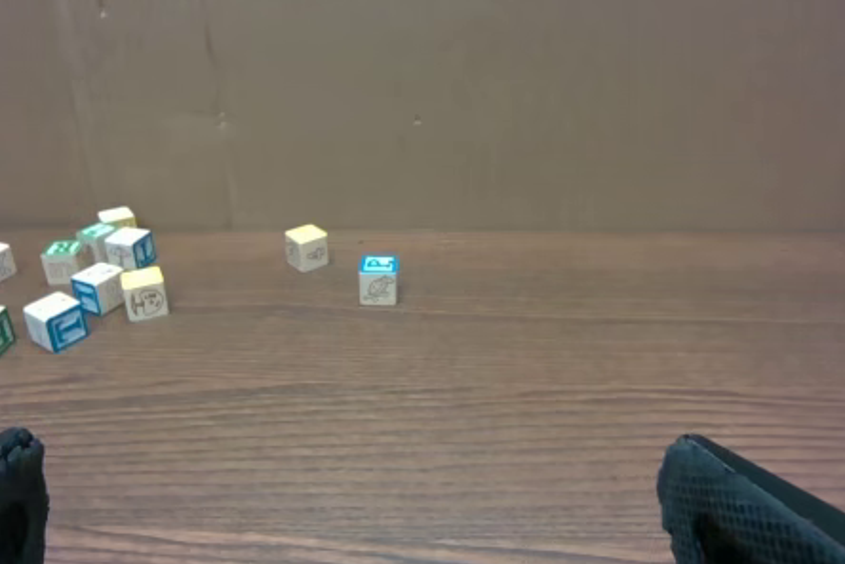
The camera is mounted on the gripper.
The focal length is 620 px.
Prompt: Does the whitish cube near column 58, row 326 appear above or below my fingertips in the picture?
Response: Above

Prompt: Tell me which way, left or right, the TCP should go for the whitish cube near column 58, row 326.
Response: left

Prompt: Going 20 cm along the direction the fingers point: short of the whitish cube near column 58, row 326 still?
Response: Yes

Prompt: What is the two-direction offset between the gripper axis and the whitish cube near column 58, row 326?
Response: Left: 23.1 cm / down: 17.7 cm

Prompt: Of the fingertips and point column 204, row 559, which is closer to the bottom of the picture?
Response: Point column 204, row 559

